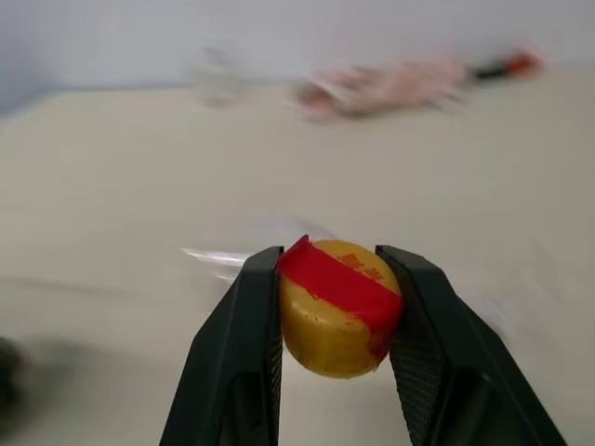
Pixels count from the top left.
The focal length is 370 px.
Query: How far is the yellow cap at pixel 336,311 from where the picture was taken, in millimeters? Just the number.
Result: 70
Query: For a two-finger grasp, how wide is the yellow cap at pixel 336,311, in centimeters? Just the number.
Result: 2.4
